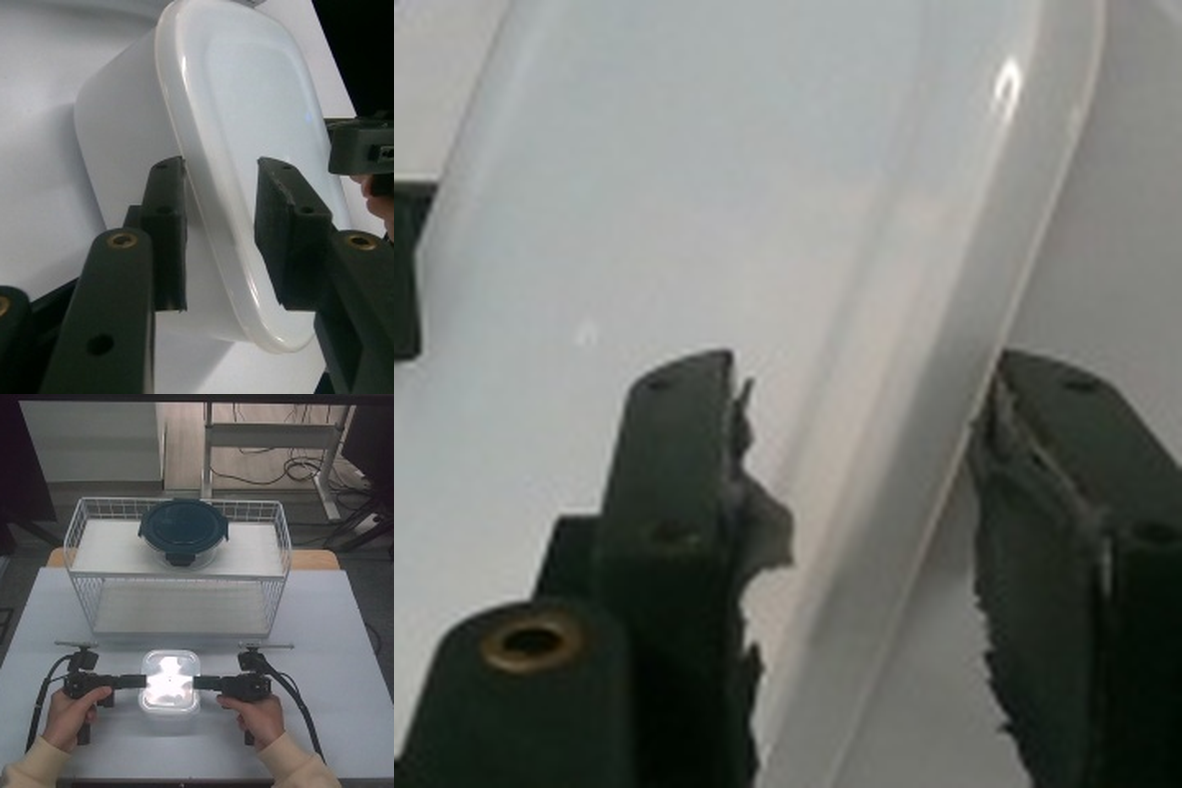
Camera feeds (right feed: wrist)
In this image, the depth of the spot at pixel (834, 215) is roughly 11.5 cm.
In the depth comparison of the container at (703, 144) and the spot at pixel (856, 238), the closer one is the spot at pixel (856, 238).
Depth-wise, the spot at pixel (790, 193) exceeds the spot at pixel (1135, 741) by 5.0 cm.
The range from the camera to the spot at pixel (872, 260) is 10.6 cm.
